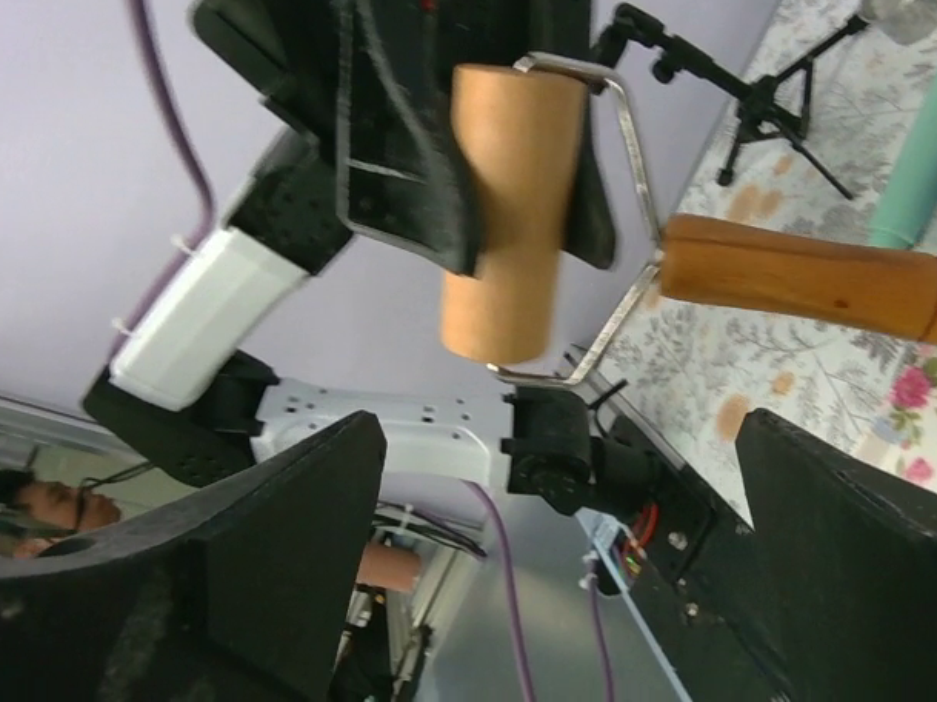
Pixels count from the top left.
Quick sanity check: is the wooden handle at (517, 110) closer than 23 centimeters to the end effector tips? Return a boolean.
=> True
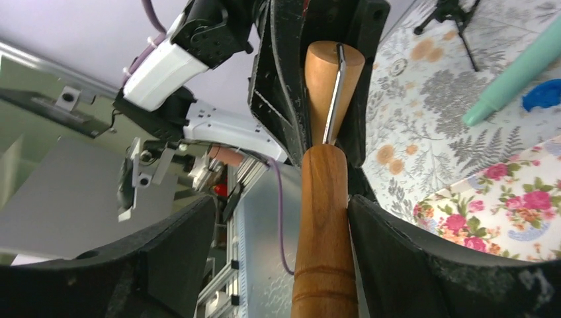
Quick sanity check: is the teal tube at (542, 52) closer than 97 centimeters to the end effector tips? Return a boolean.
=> True
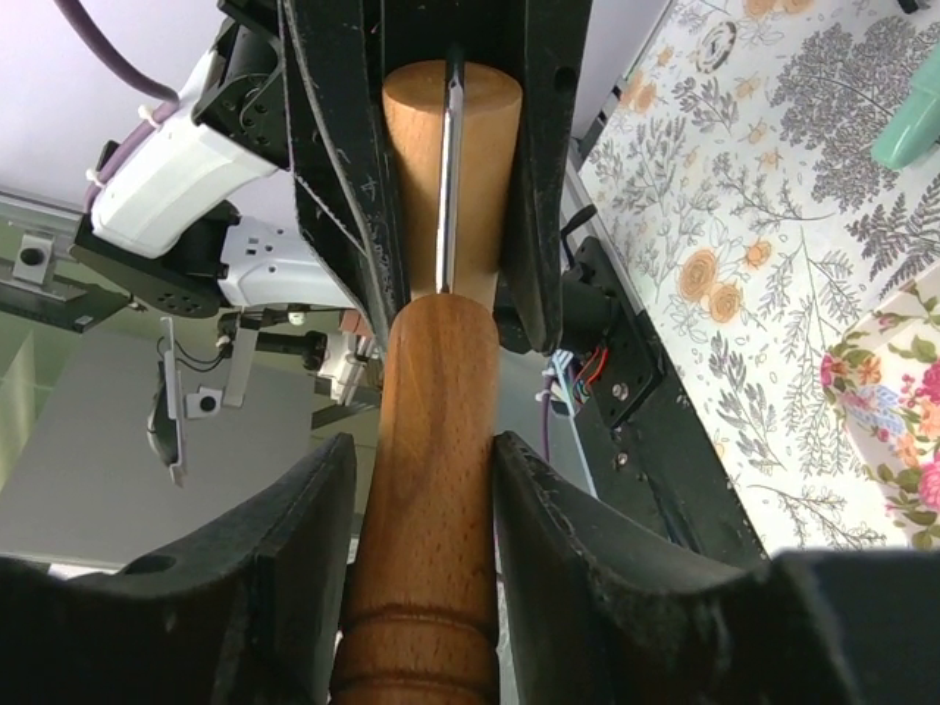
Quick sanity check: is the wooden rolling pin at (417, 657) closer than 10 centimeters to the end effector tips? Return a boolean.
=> True
